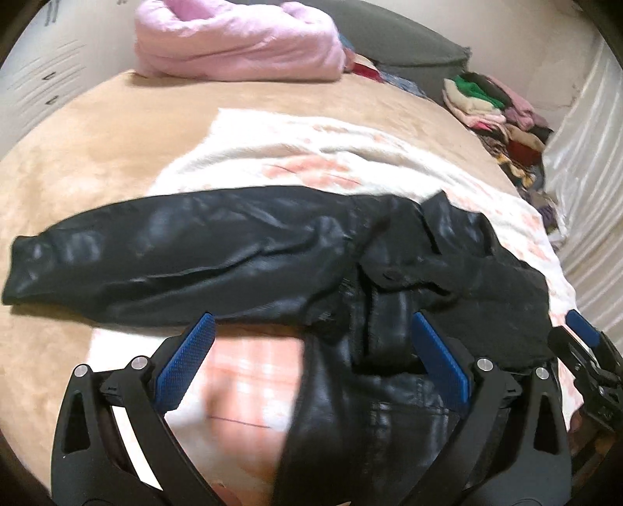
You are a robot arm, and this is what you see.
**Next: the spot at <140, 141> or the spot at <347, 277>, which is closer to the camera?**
the spot at <347, 277>

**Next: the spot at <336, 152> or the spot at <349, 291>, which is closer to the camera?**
the spot at <349, 291>

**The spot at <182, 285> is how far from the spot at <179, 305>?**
18 millimetres

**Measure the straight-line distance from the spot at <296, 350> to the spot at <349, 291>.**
70 millimetres

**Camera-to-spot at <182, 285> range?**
179 millimetres

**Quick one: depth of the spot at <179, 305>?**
170 millimetres

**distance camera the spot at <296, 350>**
192 millimetres

